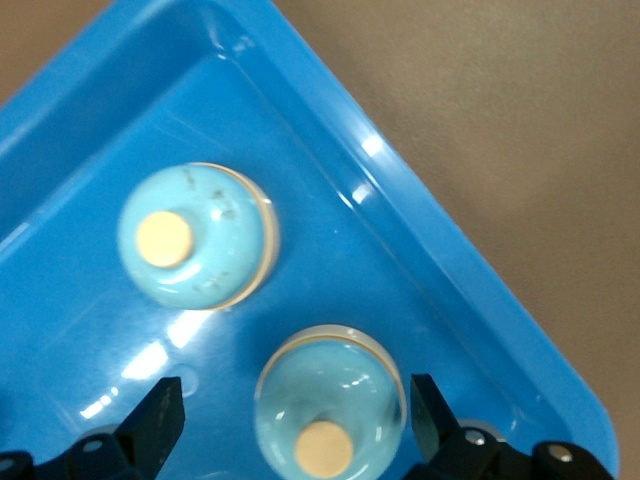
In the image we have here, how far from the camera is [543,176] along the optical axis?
167 millimetres

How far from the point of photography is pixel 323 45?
0.175 m

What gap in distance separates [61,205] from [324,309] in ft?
0.450

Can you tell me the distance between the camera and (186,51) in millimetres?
168

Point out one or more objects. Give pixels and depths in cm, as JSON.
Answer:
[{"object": "blue bell", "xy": [327, 404], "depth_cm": 13.9}]

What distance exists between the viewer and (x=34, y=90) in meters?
0.152

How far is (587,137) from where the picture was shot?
0.165m

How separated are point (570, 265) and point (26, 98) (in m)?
0.236

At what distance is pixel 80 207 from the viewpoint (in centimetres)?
18.6

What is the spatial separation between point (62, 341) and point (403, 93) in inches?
7.93

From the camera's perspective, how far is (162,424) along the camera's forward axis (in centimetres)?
12.9

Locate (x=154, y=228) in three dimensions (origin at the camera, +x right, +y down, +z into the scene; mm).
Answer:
(-59, -5, 135)

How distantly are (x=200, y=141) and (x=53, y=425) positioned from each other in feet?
0.520

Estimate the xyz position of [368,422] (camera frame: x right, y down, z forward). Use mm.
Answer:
(17, 65, 139)

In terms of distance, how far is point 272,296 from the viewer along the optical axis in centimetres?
17.8

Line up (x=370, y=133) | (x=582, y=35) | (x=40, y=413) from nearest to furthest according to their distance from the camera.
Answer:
(x=370, y=133) → (x=582, y=35) → (x=40, y=413)

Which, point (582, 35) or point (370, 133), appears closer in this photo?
point (370, 133)

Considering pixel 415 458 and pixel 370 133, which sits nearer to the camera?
pixel 370 133
